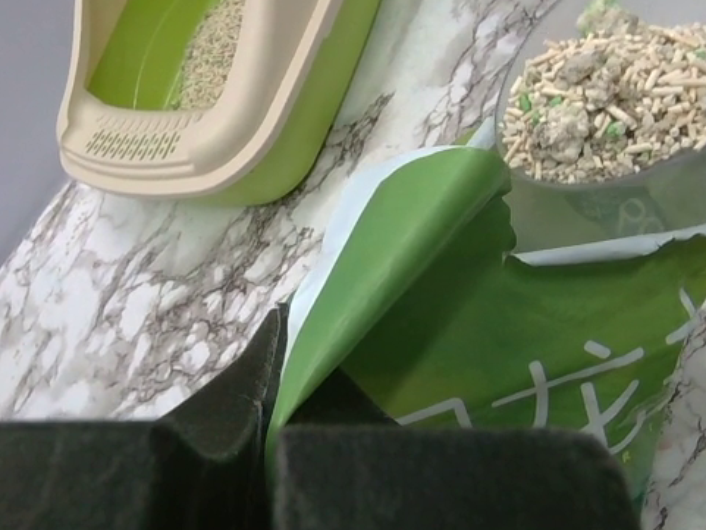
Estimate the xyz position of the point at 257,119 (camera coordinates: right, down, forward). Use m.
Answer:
(-0.064, -0.098, 0.382)

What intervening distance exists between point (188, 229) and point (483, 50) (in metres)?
0.291

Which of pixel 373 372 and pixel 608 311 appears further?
pixel 608 311

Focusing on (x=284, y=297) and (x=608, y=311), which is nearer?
(x=608, y=311)

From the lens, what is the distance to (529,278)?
0.144 meters

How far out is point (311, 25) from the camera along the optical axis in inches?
15.43

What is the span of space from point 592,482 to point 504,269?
0.109 m

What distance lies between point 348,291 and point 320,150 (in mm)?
377

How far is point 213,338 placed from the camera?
456mm

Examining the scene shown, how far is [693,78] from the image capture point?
15.2cm

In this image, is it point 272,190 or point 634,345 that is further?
point 272,190

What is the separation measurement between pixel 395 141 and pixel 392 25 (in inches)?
4.47

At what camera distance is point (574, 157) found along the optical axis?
6.32 inches

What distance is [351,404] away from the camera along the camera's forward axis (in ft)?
0.286

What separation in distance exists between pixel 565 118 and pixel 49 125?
0.632 meters

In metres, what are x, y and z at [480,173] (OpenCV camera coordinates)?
(0.023, -0.017, 0.105)

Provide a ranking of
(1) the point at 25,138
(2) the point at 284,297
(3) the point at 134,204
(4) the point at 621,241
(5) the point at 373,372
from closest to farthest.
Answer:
(5) the point at 373,372 → (4) the point at 621,241 → (2) the point at 284,297 → (3) the point at 134,204 → (1) the point at 25,138

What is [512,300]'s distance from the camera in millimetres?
142

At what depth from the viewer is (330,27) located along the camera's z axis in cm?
39.6

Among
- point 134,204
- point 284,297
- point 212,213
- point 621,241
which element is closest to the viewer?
point 621,241

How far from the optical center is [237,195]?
0.434 m

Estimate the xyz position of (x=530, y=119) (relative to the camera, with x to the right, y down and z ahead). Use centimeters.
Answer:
(5.1, -4.2, 16.6)

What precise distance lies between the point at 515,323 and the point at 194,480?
113mm
